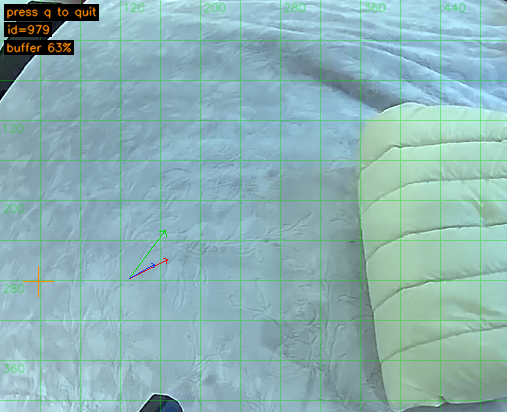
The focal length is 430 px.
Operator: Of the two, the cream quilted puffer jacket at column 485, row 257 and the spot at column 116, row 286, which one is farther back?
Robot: The spot at column 116, row 286.
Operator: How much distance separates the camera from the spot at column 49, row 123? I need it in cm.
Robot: About 64.1cm.
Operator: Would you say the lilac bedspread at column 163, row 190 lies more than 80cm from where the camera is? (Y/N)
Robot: N.
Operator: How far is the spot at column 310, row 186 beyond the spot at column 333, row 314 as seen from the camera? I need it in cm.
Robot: About 9.2cm.
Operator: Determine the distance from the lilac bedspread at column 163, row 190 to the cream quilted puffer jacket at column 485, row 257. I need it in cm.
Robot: About 36.2cm.
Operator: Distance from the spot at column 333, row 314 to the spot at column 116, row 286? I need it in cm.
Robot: About 23.2cm.
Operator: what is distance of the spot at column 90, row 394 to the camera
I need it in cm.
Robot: About 37.4cm.
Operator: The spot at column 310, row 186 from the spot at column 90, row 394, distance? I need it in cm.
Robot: About 32.1cm.
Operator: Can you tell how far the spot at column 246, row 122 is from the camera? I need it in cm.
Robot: About 55.7cm.
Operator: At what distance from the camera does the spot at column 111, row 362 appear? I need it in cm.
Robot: About 39.1cm.
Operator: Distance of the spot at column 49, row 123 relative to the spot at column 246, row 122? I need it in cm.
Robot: About 34.0cm.
